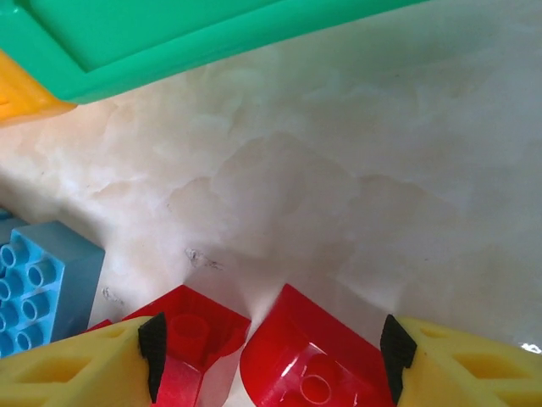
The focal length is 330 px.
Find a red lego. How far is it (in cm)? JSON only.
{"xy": [301, 360], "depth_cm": 9.5}
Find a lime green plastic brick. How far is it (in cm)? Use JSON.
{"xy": [91, 50], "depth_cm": 8.1}
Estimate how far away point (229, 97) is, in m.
0.111
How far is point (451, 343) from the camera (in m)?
0.072
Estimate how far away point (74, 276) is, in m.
0.133
